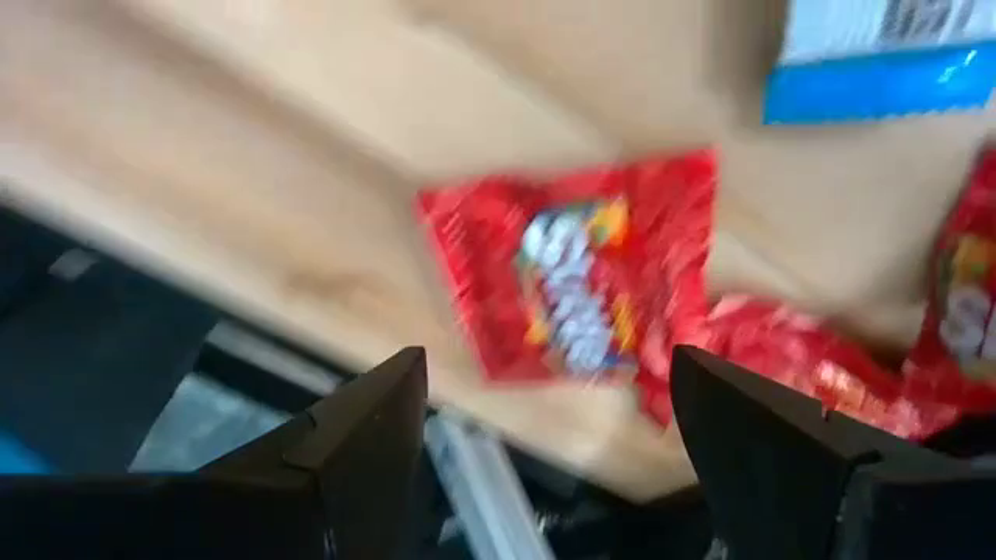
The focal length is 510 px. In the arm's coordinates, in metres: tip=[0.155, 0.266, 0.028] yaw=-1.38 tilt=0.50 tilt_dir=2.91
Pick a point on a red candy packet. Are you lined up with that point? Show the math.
Red candy packet: pixel (950, 367)
Where the gripper would land: (576, 261)
Error right in the image ≈ 0.094 m
Error up in the image ≈ -0.011 m
Image right, in the arm's axes = (cos(yaw), sin(yaw)) = (cos(-1.38), sin(-1.38)) = (0.190, -0.982)
Image up, in the arm's axes = (-sin(yaw), cos(yaw)) = (0.982, 0.190)
Move = error right × image right + error up × image up = 0.094 × (0.190, -0.982) + (-0.011) × (0.982, 0.190) = (0.007, -0.094) m
New position = tip + move = (0.155, 0.266) + (0.007, -0.094) = (0.162, 0.172) m
Distance to move = √(0.007² + (-0.094)²) = 0.094 m
Lined up (within 0.02 m)? 0.094 ≥ 0.02, so no
